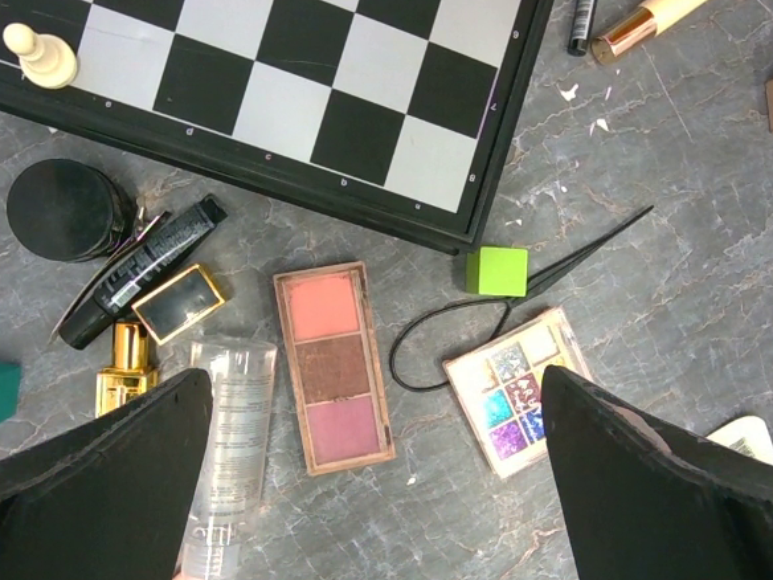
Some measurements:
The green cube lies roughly 15.4 cm from the fingertips.
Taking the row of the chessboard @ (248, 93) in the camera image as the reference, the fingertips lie below it.
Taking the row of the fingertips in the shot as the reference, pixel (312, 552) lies below it.
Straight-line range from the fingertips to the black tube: 16.6 cm.
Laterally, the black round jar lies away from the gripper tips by 13.5 cm left.
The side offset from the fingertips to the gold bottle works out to 11.9 cm left.
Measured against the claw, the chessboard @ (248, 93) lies left.
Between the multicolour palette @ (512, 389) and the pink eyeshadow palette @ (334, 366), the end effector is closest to the pink eyeshadow palette.
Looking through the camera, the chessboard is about 25.2 cm away.
